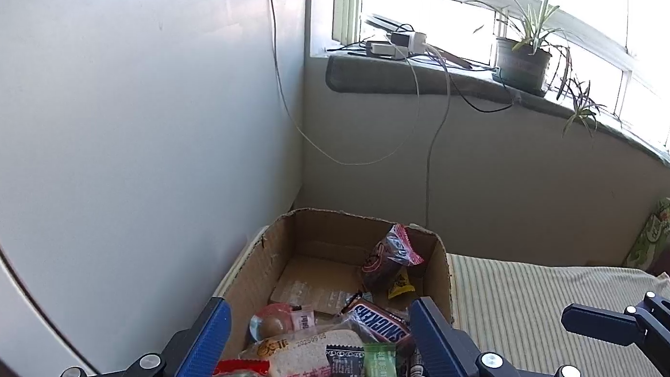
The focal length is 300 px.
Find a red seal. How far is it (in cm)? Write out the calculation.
Location: (390, 259)
Edges: (362, 277), (410, 241)
Size in the image = sqrt((410 - 362)^2 + (277 - 241)^2) = 60 px
Real size: about 5.7 cm
Distance from the camera = focal length * real size / size in the image = 300 * 5.7 / 60 = 28.5 cm
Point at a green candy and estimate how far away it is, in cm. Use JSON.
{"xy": [381, 370], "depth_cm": 18.4}
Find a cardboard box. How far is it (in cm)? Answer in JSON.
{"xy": [438, 283], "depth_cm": 25.6}
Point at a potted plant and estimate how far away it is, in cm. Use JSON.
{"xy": [525, 56], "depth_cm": 46.5}
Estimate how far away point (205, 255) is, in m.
0.307
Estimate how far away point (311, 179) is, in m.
0.715
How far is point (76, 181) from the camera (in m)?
0.128
